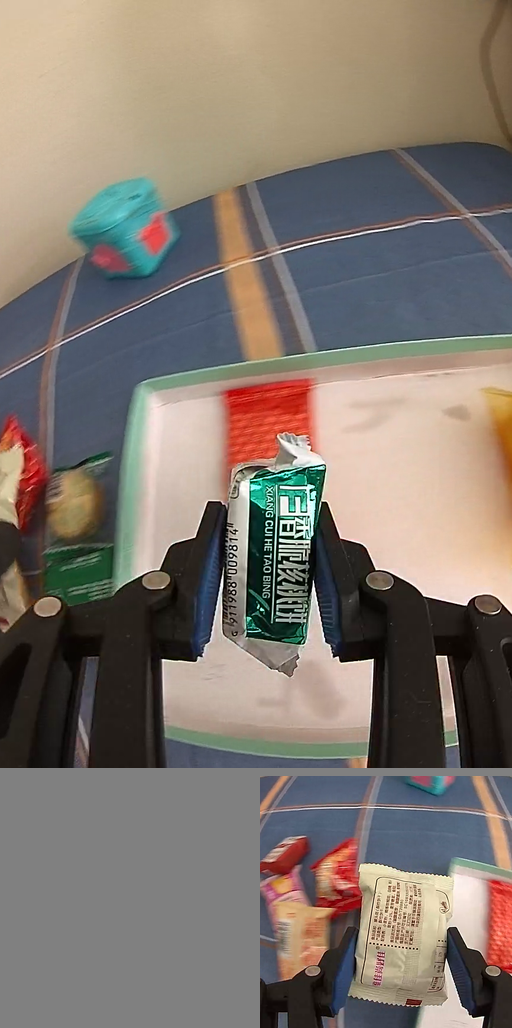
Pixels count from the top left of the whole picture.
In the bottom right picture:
- the cream packet at pixel <404, 937> distance from viewpoint: 11 centimeters.
- true width of the cream packet at pixel <404, 937>: 5 centimeters.
